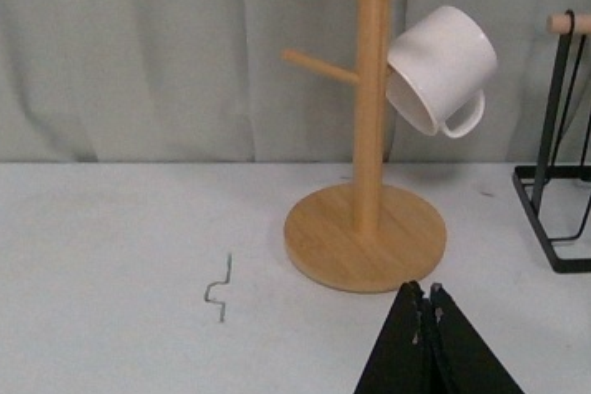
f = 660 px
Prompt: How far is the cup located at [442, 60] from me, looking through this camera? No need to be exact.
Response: about 44cm

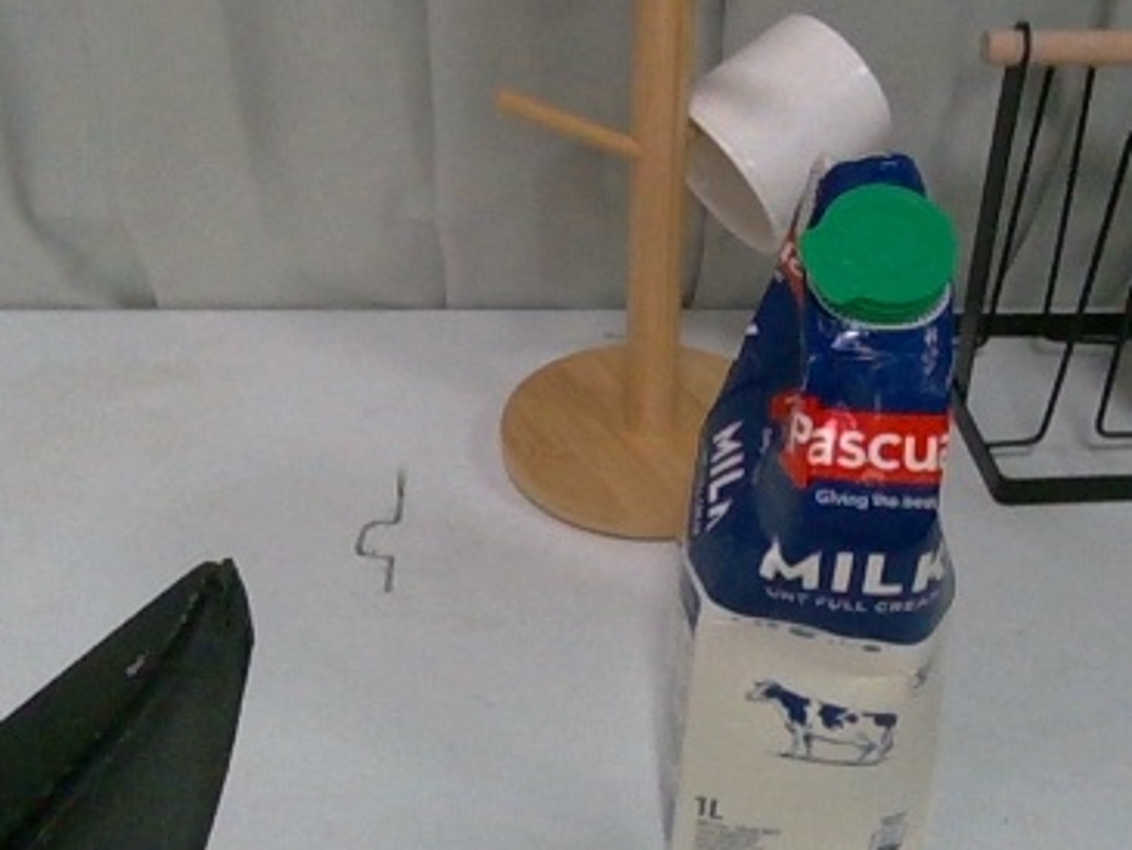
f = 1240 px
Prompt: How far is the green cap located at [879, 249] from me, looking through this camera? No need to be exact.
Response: about 26cm

